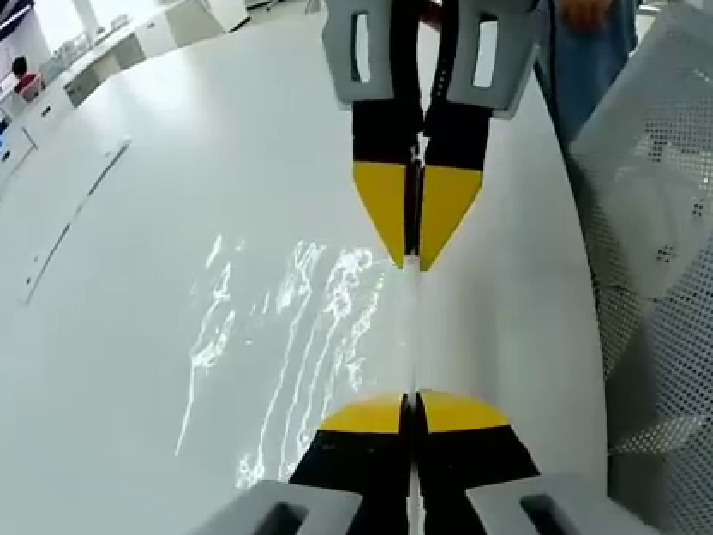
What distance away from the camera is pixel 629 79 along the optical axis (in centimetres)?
18.0

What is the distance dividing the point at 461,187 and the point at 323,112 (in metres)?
0.288

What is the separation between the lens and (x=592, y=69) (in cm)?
45.4

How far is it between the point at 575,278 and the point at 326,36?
19.5 centimetres

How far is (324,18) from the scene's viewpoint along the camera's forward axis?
0.630m

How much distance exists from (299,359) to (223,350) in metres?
0.057

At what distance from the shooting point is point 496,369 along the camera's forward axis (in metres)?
0.182

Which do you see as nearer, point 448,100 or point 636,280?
point 448,100

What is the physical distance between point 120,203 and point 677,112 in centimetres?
54.5

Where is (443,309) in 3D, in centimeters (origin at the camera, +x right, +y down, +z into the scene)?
(5.1, 2.6, 21.1)

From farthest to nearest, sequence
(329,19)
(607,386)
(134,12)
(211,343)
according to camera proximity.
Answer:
(134,12), (211,343), (607,386), (329,19)

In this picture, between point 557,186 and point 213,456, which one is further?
point 557,186

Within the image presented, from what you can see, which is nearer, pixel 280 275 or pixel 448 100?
pixel 448 100

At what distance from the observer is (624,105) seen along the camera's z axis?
18.9 centimetres

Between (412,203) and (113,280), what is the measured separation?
30.5cm

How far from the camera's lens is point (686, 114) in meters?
0.136

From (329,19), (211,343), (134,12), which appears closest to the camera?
(329,19)

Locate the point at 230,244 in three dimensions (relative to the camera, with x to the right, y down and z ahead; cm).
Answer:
(-10.4, -1.7, 28.5)

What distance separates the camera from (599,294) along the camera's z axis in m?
0.210

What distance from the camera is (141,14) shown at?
115.39 inches

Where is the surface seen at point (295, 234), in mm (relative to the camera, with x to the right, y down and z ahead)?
(-47, -25, 274)

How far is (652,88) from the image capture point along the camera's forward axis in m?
0.160

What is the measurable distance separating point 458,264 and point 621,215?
0.123 metres
